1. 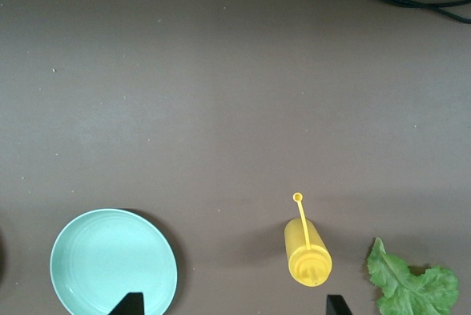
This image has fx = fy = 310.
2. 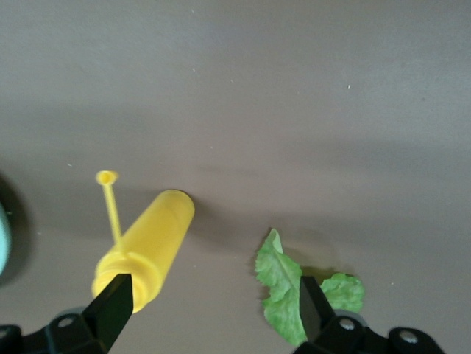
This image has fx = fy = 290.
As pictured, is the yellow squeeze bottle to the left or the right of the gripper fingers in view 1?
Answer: right
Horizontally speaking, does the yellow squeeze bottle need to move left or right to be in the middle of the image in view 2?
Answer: right
